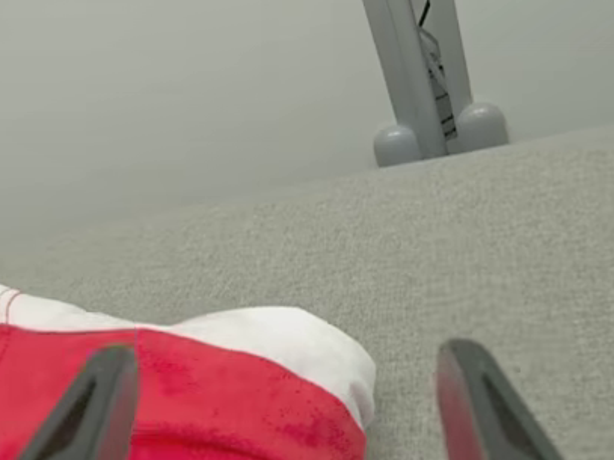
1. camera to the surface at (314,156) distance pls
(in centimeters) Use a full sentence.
In camera coordinates, the surface at (314,156) has a depth of 66.6 cm.
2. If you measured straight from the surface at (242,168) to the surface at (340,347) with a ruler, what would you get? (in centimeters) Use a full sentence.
Taking depth into account, the surface at (242,168) and the surface at (340,347) are 49.1 cm apart.
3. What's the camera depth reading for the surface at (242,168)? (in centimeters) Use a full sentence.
The distance between the lens and the surface at (242,168) is 68.1 cm.
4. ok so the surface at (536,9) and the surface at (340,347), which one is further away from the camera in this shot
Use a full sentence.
Comparing how far the surface at (536,9) and the surface at (340,347) are from the camera, the farther is the surface at (536,9).
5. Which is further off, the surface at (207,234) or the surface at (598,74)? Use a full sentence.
In terms of distance to the camera, between the surface at (207,234) and the surface at (598,74) the larger belongs to the surface at (598,74).
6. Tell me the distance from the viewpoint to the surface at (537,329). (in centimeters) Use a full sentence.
The estimated depth of the surface at (537,329) from the camera is 23.3 cm.
